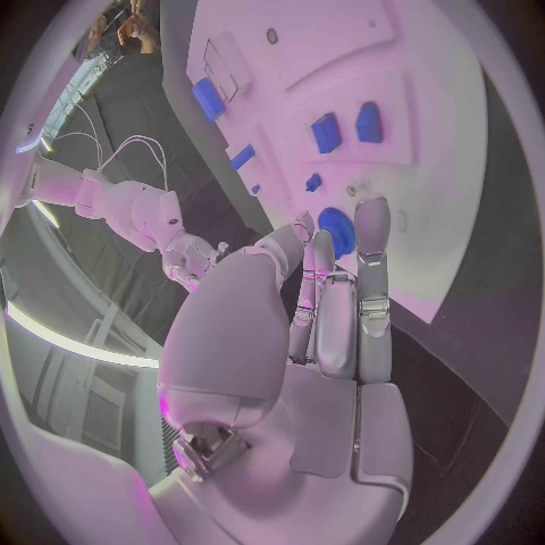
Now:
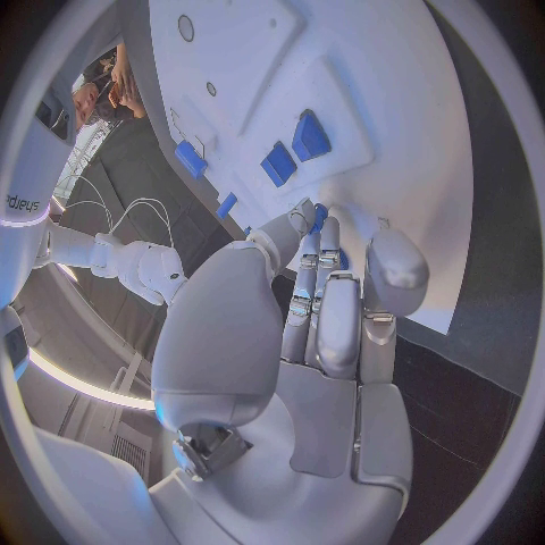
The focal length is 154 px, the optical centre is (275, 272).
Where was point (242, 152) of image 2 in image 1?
[280, 109]
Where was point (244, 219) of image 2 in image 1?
[255, 177]
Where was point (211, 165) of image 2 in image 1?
[231, 112]
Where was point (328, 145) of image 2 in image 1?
[381, 138]
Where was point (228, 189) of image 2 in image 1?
[246, 141]
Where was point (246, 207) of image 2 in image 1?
[265, 166]
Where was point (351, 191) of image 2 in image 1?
[384, 180]
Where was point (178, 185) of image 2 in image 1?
[174, 131]
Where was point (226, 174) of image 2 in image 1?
[248, 125]
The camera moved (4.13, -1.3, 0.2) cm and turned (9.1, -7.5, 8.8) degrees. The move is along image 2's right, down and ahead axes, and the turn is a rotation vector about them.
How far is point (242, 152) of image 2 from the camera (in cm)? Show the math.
Same point in image 1: (280, 109)
Lens distortion: too large to triangulate
Depth by eye ≈ 15.2 cm
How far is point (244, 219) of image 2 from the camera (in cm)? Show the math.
Same point in image 1: (255, 177)
Lens distortion: too large to triangulate
Depth by eye ≈ 29.6 cm
